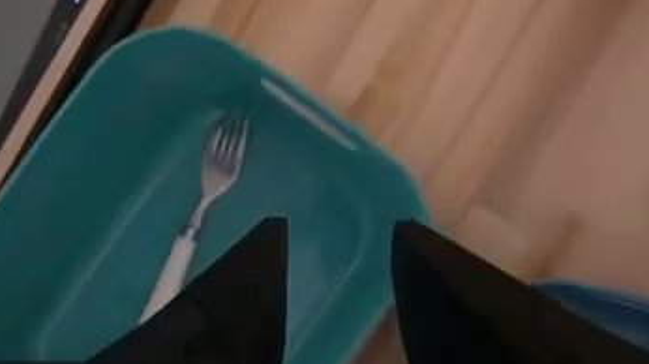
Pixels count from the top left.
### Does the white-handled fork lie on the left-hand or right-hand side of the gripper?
left

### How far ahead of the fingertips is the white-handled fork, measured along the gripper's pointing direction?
10.9 inches

